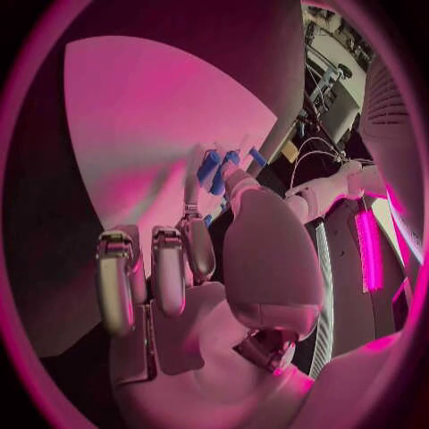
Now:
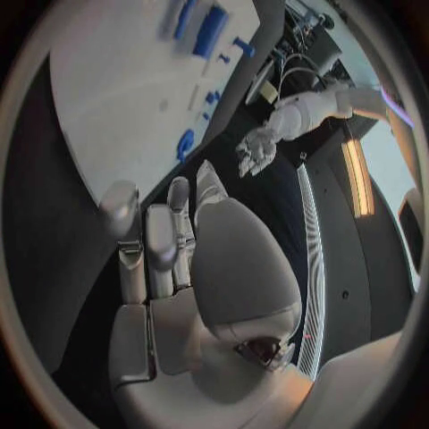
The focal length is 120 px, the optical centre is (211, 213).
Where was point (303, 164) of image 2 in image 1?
[322, 223]
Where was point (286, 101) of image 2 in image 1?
[296, 190]
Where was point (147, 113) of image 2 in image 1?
[174, 225]
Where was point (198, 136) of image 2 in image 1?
[216, 215]
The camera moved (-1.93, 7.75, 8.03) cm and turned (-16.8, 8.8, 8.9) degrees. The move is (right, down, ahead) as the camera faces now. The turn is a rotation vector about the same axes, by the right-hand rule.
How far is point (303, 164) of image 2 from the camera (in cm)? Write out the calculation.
Match in image 1: (322, 223)
Lens distortion: too large to triangulate
Depth by eye ≈ 231.4 cm
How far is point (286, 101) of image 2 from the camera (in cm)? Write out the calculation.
Match in image 1: (296, 190)
Lens distortion: too large to triangulate
Depth by eye ≈ 27.6 cm
